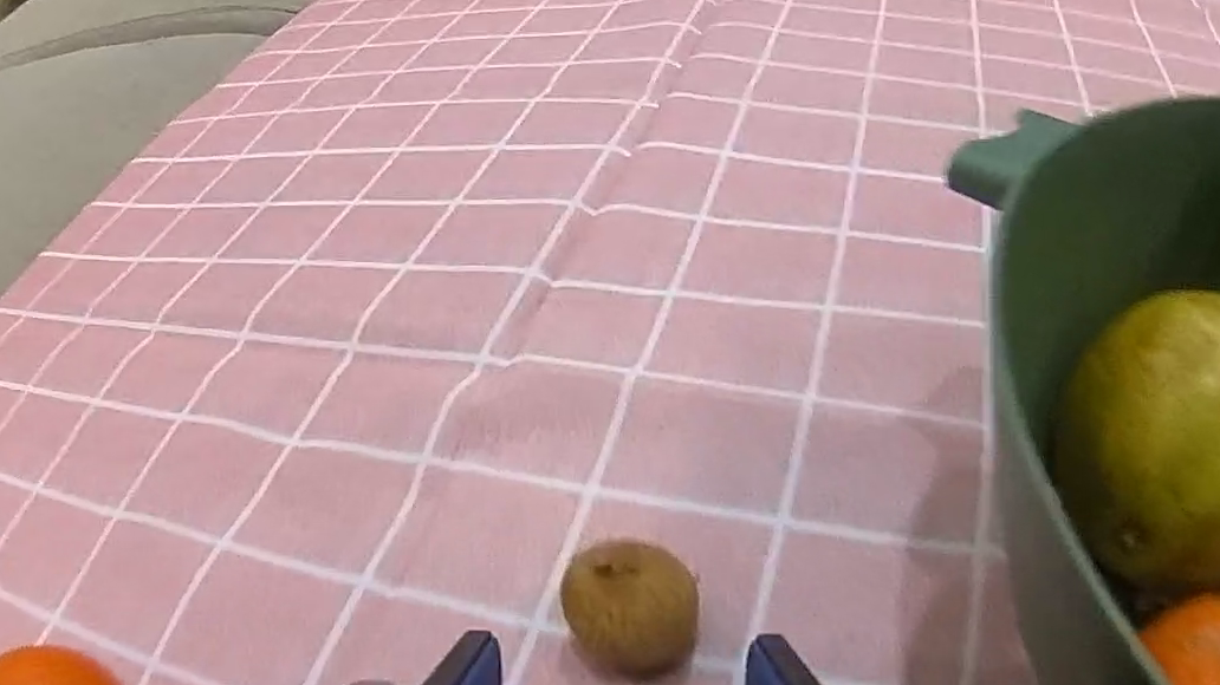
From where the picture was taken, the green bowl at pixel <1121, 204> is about 16.4 centimetres away.
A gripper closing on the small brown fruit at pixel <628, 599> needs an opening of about 2.7 centimetres.
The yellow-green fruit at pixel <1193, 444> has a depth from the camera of 14.0 centimetres.
